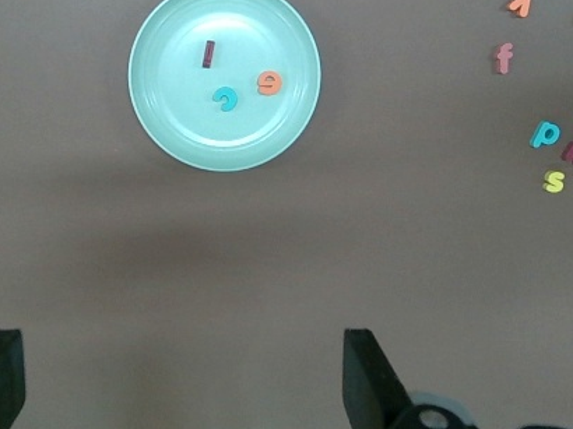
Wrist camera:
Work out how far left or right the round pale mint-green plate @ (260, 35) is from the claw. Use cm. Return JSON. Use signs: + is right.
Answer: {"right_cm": 5.3}
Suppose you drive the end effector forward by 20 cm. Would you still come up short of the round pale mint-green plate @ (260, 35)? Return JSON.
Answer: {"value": true}
